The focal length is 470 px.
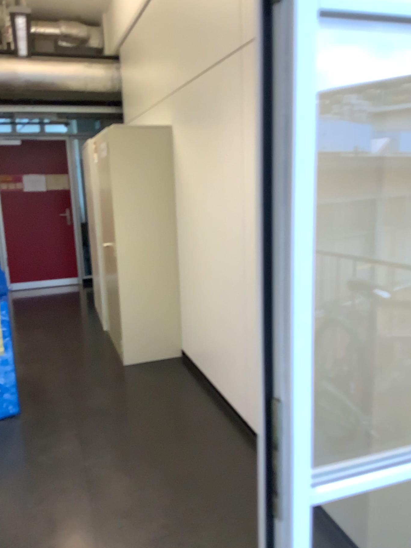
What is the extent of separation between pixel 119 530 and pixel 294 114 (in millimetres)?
1979

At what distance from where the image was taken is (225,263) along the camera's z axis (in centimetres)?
296

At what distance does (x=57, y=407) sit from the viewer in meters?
3.19

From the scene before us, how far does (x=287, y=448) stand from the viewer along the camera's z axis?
802 mm

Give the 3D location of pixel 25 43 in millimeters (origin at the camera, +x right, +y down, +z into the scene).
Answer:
(-1451, -1860, 3815)

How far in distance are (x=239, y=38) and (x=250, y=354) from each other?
1710mm

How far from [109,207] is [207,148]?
49.8 inches

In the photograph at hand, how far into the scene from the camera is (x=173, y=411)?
3102mm

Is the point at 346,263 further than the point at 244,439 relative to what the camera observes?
No

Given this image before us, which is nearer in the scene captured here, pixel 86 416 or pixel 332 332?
pixel 332 332

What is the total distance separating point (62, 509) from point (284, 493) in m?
1.72

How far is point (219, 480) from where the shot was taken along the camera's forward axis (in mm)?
2365

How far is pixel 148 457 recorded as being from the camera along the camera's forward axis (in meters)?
2.58

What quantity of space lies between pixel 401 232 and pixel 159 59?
3193 mm

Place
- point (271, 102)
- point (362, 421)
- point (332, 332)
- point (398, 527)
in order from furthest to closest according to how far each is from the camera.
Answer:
point (332, 332), point (362, 421), point (398, 527), point (271, 102)

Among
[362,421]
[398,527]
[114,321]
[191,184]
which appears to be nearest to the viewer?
[398,527]

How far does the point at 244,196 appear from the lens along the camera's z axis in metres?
2.65

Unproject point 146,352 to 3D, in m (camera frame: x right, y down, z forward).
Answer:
(-0.50, 0.66, 3.98)

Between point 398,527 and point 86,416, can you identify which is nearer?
point 398,527

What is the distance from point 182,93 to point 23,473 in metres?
2.67

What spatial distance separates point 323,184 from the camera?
6.08ft

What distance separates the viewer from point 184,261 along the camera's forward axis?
3.85 metres

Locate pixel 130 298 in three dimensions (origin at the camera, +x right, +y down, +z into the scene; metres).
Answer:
(-0.61, 0.20, 3.84)
